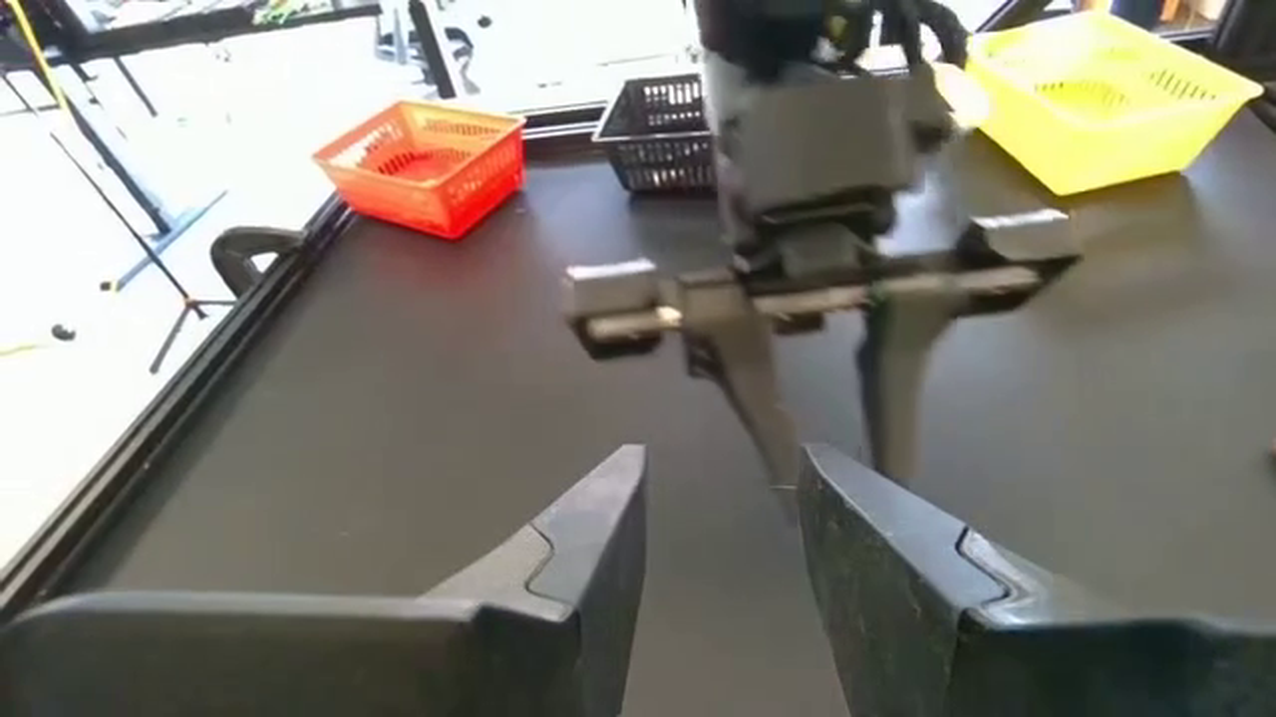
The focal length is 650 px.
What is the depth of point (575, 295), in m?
0.23
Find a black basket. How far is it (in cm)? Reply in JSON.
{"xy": [662, 136], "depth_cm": 46.7}
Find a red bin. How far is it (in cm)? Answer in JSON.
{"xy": [423, 164], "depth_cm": 59.9}
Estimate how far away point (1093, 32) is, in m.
0.48
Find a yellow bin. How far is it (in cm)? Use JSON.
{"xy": [1095, 82], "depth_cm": 49.1}
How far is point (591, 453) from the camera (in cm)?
33.2
